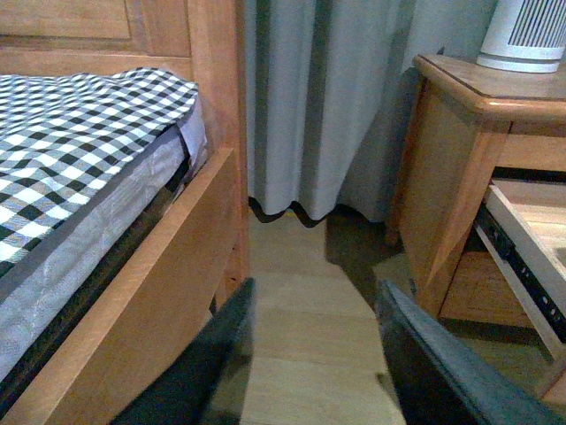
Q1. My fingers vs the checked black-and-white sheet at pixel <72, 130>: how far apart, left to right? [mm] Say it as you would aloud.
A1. one hundred eighty-four millimetres to the left

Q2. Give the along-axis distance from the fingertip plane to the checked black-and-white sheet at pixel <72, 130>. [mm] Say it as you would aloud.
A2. two hundred twelve millimetres

